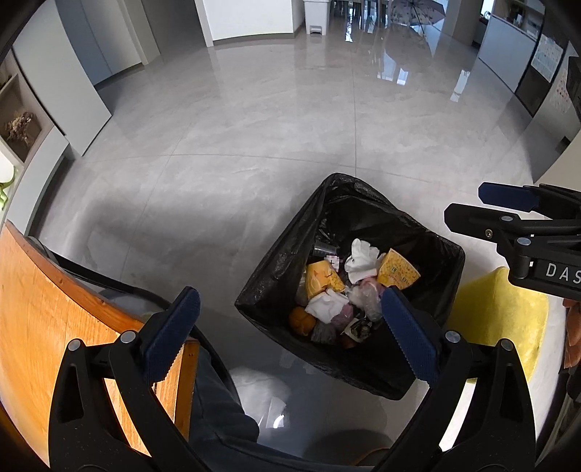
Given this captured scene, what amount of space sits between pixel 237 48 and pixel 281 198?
5.082 ft

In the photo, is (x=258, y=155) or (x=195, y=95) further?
(x=195, y=95)

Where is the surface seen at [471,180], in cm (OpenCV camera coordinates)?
(68.6, -21.4, 63.0)

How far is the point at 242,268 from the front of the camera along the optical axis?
57.9cm

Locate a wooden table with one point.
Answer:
(40, 316)

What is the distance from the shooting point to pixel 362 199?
39.4 centimetres

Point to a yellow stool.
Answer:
[505,309]

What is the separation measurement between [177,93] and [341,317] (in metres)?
1.448

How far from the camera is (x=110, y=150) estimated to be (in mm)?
908

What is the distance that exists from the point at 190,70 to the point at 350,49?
1165 millimetres

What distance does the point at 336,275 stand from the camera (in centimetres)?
50.8

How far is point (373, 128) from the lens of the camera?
0.754 m

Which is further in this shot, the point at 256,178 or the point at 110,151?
the point at 110,151

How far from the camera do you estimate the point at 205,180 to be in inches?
28.03

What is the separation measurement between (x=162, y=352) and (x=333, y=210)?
1.415 ft

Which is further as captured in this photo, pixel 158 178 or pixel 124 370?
pixel 158 178

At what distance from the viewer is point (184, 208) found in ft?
2.215

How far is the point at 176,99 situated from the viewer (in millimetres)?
1006

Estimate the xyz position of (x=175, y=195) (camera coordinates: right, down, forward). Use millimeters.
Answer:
(-400, -145, 702)

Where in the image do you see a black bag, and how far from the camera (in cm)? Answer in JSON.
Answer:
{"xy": [432, 251], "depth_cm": 38.4}
